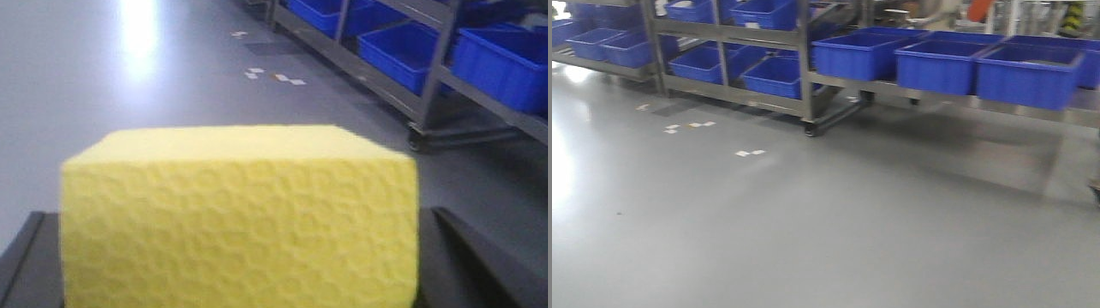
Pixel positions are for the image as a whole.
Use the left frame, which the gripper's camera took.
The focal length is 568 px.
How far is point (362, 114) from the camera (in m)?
2.531
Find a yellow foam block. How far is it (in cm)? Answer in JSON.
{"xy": [239, 256], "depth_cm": 8.0}
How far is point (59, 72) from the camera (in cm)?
247.9
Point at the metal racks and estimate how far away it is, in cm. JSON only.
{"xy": [423, 10], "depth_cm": 228.5}
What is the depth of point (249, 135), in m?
0.094
